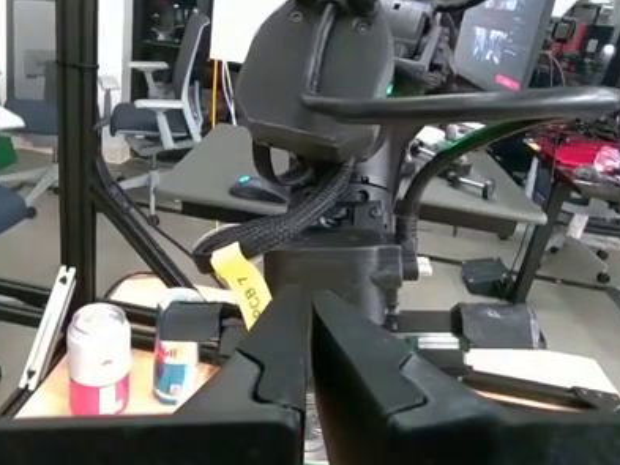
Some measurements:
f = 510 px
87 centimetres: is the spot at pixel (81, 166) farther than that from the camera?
Nope

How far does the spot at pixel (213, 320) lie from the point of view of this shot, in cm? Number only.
27.5

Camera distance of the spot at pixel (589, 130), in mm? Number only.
2480

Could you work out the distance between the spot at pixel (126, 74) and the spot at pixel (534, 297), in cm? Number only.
266.7

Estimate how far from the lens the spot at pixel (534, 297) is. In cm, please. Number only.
277.2

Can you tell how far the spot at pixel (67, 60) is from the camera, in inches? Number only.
20.8

